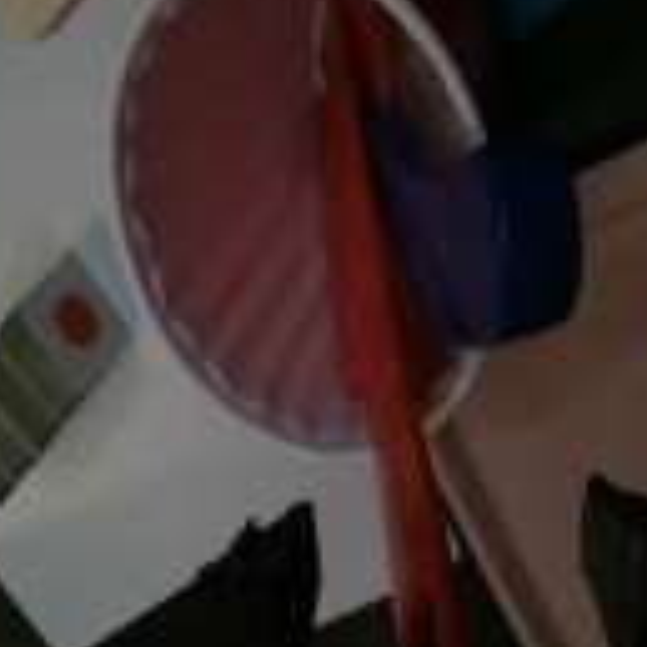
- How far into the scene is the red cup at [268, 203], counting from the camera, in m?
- 0.25 m
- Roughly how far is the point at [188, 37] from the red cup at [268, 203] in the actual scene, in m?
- 0.06 m
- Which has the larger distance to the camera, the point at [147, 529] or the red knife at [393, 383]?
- the point at [147, 529]
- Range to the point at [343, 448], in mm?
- 209 mm
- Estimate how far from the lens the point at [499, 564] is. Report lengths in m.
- 0.33 m
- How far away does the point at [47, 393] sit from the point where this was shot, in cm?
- 34 cm
